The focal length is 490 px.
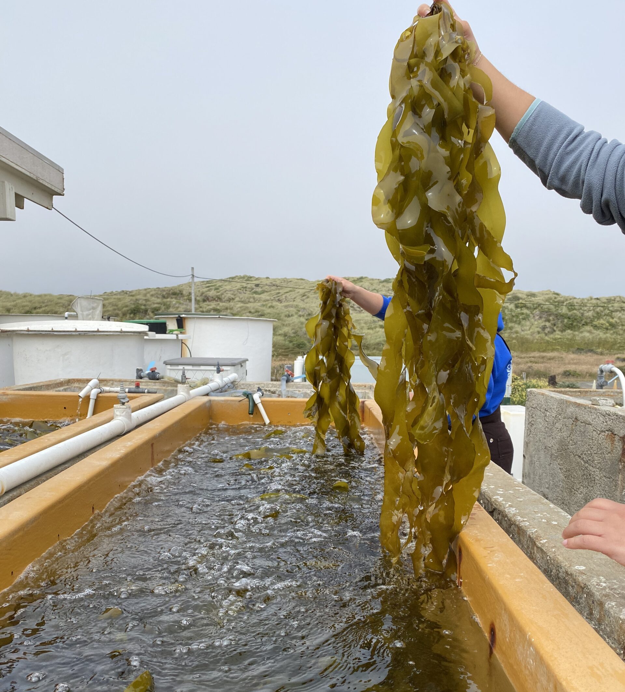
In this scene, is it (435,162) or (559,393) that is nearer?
(435,162)

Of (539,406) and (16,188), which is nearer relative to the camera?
(539,406)

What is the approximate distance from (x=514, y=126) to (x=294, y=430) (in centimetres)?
278

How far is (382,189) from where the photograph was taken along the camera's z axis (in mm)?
1120

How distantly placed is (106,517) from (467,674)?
1.34m

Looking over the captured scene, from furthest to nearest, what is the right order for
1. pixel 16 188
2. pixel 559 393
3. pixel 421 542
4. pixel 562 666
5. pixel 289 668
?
1. pixel 16 188
2. pixel 559 393
3. pixel 421 542
4. pixel 289 668
5. pixel 562 666

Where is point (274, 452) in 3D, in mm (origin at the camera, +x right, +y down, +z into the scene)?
(-226, 631, 2904)

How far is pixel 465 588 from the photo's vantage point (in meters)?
1.26

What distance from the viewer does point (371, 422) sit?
11.2 feet

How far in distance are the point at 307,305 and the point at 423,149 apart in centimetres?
3139

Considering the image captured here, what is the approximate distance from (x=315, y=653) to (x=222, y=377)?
4.05m

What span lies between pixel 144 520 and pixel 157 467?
0.68m

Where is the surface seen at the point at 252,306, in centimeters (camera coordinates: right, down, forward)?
(-380, -250, 3102)

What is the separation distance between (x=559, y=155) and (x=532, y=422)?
3297 mm

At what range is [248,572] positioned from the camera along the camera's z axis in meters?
1.38

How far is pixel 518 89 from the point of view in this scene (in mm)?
1069

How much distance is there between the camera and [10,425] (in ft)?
12.6

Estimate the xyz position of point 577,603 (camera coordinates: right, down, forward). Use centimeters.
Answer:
(59, 57, 109)

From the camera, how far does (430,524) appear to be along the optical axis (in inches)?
50.3

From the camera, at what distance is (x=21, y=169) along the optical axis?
15.3 feet

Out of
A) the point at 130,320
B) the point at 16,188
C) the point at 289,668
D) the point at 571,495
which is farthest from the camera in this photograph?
the point at 130,320

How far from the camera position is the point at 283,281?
142 ft
